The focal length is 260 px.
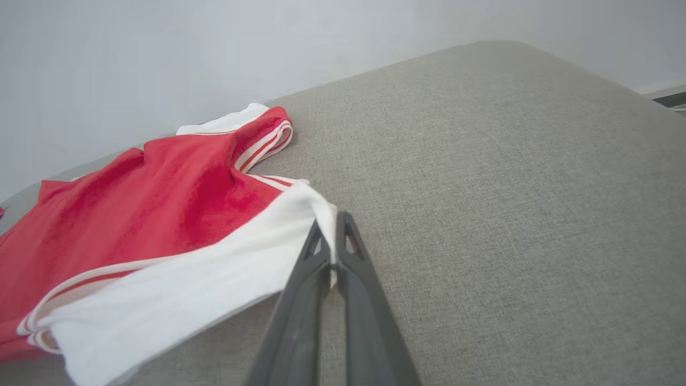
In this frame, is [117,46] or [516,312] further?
[117,46]

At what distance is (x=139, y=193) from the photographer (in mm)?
240

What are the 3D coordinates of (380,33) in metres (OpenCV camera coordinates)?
(0.072, -0.301, 0.505)

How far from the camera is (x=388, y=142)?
0.781ft

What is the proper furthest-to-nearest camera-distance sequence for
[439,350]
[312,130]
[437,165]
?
[312,130] → [437,165] → [439,350]

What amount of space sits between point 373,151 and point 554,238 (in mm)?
142

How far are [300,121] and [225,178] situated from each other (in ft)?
0.389

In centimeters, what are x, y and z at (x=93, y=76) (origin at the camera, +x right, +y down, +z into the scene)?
(-52.0, -23.7, 52.7)

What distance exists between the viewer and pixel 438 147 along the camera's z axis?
22.0cm

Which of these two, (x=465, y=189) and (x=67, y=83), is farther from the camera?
(x=67, y=83)

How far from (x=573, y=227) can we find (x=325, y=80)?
511mm

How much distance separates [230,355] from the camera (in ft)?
0.480

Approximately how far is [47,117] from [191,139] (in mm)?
606

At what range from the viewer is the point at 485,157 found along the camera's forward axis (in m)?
0.201

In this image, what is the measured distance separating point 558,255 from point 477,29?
1.708 ft

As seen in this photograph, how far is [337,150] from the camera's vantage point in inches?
9.72

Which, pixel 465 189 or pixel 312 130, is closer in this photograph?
pixel 465 189

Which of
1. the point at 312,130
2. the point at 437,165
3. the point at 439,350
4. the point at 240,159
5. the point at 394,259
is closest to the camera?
the point at 439,350

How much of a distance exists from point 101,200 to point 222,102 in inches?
15.01

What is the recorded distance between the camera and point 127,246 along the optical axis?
0.201 metres

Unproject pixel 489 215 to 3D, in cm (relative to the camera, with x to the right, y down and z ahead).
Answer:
(9.5, 1.6, 17.0)

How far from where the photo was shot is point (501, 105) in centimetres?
23.8

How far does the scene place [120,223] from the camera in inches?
8.58
